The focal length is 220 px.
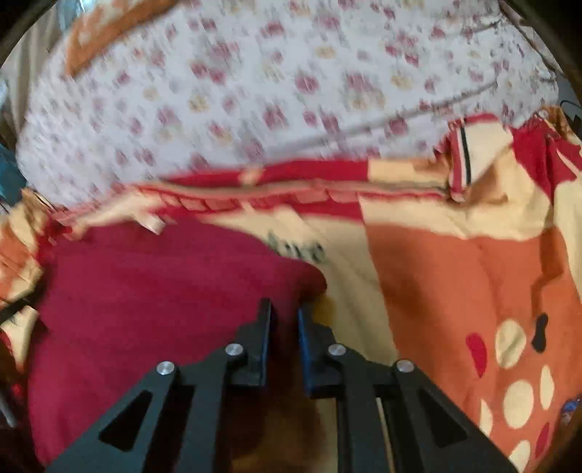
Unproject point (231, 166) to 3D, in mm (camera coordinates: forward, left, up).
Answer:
(265, 64, 104)

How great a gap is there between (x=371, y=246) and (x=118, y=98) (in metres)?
0.43

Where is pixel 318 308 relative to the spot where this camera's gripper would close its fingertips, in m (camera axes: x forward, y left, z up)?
(0.018, -0.024, -0.005)

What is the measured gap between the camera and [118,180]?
0.969 ft

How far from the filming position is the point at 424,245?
16.8 cm

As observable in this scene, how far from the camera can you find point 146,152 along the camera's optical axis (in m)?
0.27

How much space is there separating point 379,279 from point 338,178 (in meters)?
0.13

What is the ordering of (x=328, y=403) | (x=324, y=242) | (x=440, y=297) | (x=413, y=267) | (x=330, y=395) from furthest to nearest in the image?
(x=324, y=242) → (x=413, y=267) → (x=440, y=297) → (x=328, y=403) → (x=330, y=395)

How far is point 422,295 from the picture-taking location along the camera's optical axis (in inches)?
5.29

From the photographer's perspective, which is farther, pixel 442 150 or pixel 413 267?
pixel 442 150

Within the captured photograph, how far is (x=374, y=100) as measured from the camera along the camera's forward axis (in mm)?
205

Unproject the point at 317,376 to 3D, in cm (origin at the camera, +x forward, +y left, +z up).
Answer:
(6.8, -1.3, -4.5)

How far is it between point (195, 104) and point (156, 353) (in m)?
0.29

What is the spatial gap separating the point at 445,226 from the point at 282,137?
0.682 feet

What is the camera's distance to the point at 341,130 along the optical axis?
22.8 centimetres

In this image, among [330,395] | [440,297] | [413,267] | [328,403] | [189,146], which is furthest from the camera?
[189,146]

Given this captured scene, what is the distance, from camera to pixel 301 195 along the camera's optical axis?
236 millimetres

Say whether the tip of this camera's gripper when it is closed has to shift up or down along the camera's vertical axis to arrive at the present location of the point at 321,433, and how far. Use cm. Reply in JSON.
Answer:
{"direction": "down", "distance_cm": 6.9}

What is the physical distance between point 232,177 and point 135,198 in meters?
0.17

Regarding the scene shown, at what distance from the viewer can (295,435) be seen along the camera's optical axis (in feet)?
0.30

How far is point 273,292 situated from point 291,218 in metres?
0.11

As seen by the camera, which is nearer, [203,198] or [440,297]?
[440,297]

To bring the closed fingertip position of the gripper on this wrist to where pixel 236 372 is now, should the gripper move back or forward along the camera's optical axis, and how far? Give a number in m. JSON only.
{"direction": "back", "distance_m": 0.061}

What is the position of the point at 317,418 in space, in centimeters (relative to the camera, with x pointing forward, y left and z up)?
(10.0, -2.1, -9.8)

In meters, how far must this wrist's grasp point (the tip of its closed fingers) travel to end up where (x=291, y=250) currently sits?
0.07

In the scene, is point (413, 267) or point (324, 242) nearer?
point (413, 267)

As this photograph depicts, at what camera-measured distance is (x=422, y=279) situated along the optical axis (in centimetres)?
14.4
